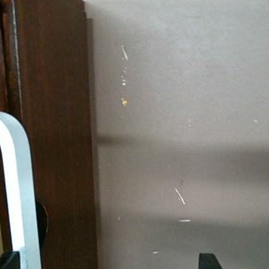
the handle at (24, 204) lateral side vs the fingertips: left
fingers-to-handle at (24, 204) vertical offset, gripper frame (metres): up by 0.034
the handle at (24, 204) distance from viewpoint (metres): 0.148
